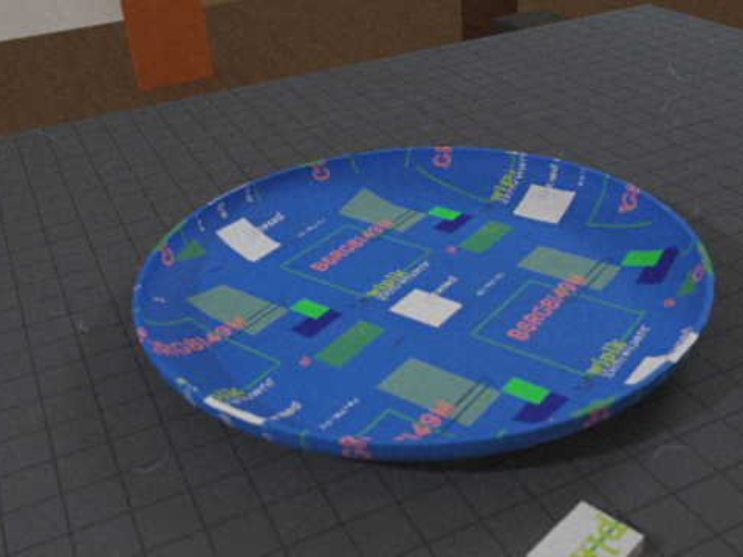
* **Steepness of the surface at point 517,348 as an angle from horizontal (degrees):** 0°
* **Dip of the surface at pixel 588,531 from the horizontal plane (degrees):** 0°
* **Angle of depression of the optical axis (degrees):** 31°
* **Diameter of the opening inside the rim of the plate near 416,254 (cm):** 19 centimetres
